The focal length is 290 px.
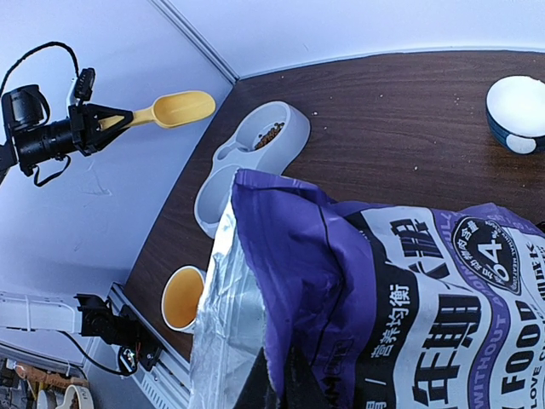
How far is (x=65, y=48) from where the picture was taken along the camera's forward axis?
1.641ft

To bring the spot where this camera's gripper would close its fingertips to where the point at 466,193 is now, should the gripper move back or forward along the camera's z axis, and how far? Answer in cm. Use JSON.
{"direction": "forward", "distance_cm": 23.0}

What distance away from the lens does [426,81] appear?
44.2cm

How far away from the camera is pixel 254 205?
0.444ft

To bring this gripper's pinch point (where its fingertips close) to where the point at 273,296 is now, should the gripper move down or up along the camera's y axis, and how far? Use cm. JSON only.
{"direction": "up", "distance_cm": 2.4}

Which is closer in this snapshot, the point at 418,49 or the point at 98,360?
the point at 418,49

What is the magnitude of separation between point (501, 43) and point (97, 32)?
3.010 feet

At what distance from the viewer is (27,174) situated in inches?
13.55

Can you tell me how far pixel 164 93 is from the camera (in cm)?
73.4

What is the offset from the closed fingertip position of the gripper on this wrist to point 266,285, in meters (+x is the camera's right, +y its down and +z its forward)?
(-0.005, -0.027, 0.002)

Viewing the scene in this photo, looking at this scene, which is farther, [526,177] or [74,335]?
[74,335]

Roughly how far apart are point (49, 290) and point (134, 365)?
306 mm

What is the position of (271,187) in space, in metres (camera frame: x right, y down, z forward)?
(-0.003, -0.008, 0.161)

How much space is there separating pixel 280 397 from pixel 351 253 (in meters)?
0.07

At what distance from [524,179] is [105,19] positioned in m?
0.93

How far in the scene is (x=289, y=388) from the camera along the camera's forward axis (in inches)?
2.59

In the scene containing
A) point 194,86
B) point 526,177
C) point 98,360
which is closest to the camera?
point 526,177

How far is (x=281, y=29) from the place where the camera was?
0.63 meters

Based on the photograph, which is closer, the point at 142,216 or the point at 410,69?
the point at 410,69

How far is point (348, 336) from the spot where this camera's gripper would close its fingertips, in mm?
28

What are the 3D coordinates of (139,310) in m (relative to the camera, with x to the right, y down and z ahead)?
(-0.314, 0.246, 0.579)

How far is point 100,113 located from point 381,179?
447mm

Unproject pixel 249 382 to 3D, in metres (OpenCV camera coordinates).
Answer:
(-0.007, 0.048, 0.068)

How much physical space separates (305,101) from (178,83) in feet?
1.32

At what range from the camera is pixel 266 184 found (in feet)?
0.53

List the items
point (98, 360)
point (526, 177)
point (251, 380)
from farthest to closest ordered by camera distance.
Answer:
point (98, 360) → point (526, 177) → point (251, 380)

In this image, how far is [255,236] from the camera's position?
0.12m
